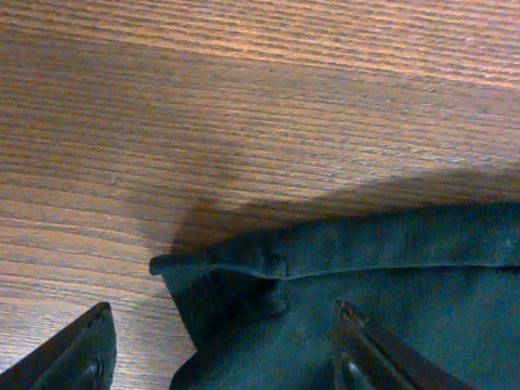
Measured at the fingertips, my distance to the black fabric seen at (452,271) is 0.095 meters.
